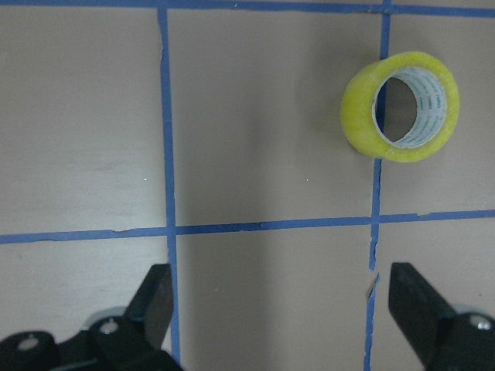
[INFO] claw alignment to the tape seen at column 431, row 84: Right: 6.4 inches and up: 3.7 inches
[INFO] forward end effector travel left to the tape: 9.1 inches
